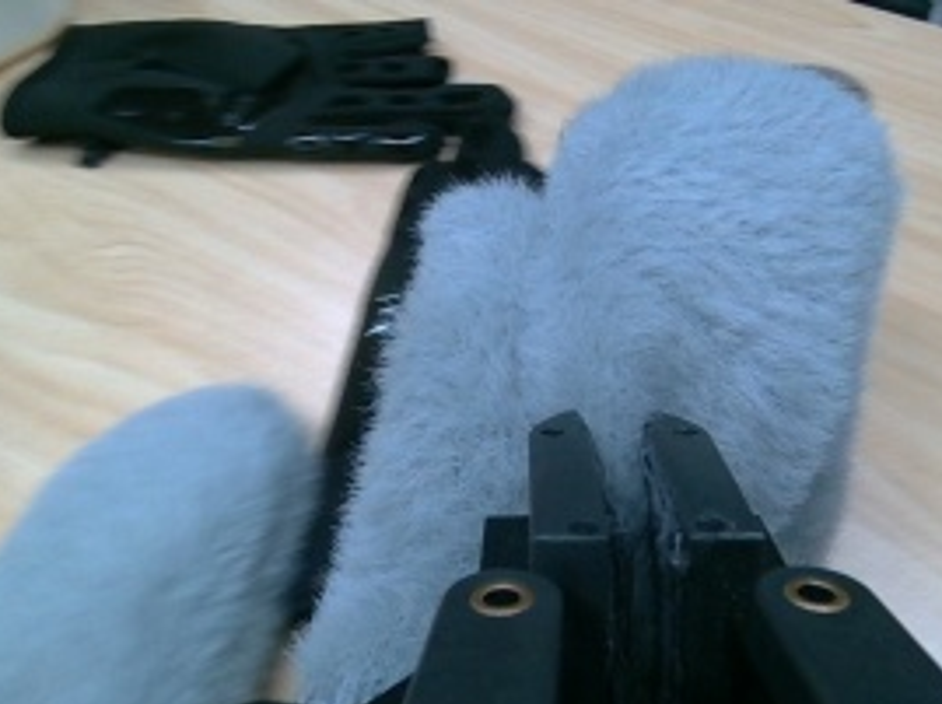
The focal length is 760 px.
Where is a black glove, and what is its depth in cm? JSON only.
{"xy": [211, 89], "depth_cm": 32.6}
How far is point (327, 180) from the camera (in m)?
0.312
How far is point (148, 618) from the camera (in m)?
0.170
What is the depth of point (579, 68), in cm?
35.6
